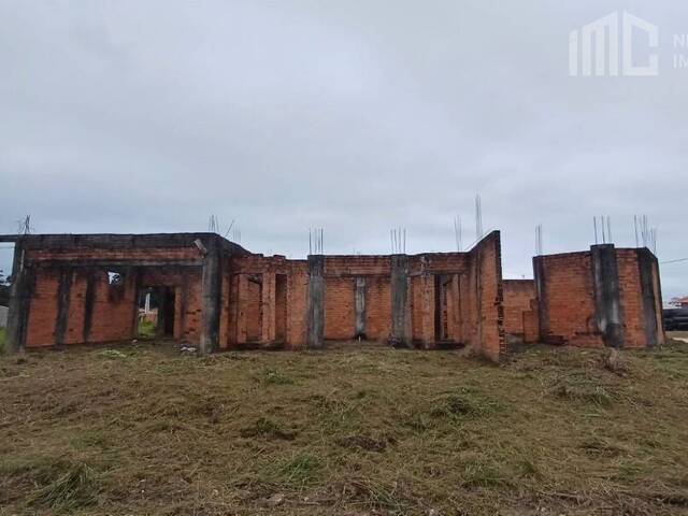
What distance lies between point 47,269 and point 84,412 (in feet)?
31.0

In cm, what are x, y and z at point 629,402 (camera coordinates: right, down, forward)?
(388, 196, 600)

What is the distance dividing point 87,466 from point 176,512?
1.23m

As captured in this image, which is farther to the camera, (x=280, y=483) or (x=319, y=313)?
(x=319, y=313)

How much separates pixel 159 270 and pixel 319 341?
290 inches

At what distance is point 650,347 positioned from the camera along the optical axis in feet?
37.5

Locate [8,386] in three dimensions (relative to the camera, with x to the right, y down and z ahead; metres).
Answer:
(-5.41, 2.07, 7.12)

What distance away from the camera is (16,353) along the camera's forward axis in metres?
11.8

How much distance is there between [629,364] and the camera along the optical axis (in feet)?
25.5

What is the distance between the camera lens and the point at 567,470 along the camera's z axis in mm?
3881

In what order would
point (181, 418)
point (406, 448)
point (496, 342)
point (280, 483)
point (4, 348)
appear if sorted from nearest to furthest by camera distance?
1. point (280, 483)
2. point (406, 448)
3. point (181, 418)
4. point (496, 342)
5. point (4, 348)

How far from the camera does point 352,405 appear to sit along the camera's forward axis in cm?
554

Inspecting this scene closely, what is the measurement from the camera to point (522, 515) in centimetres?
314

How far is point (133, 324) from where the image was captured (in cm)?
1638

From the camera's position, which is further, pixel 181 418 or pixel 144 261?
pixel 144 261

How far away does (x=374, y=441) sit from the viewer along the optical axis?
4.53 m

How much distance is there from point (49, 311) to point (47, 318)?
0.23 m

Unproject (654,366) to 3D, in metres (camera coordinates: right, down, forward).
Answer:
(5.86, 2.04, 8.35)

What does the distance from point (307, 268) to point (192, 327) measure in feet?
16.7

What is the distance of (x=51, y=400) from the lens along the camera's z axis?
614 cm

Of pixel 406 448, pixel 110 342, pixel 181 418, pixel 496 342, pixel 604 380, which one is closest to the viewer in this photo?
pixel 406 448

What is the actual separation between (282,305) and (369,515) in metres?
12.0

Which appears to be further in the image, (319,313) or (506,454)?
(319,313)
